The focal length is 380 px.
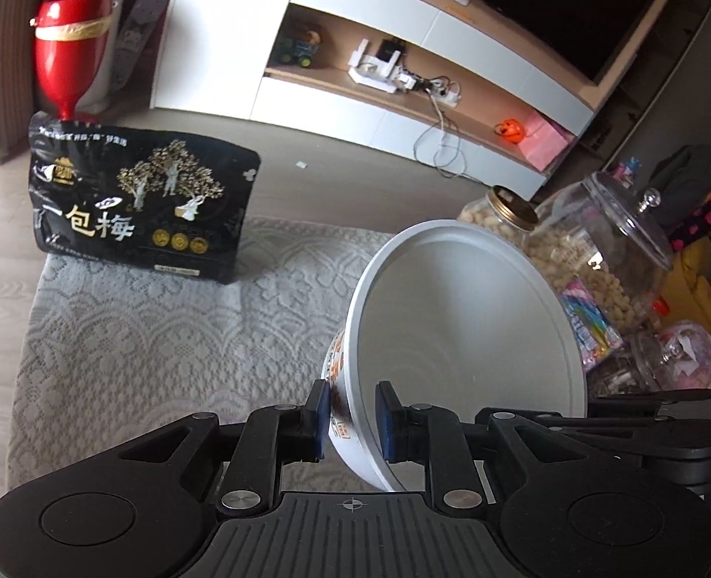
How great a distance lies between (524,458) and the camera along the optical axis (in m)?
0.070

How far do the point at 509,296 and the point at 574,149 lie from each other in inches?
97.85

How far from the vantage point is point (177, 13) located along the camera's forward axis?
103.9 cm

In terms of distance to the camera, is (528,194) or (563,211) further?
(528,194)

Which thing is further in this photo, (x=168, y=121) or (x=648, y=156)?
(x=648, y=156)

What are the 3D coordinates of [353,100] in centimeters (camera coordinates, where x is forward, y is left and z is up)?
(154.1, 0.6, 84.6)

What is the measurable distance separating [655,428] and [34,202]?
0.506 metres

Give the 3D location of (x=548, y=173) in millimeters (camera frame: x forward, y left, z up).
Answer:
(2043, -1203, 723)

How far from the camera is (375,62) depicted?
1.688m

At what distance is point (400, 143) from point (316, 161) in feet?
1.646

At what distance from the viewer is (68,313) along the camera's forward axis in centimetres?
29.1

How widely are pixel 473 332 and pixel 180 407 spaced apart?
9.98 inches

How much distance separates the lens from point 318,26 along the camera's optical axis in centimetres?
147.9

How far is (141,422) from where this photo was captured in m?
0.269

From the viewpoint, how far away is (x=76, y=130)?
236mm

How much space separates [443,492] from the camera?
62 mm

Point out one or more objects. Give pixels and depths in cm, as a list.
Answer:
- white bowl [466, 340]: 19.3 cm
- black snack bag [139, 204]: 30.2 cm

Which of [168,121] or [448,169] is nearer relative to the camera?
[168,121]
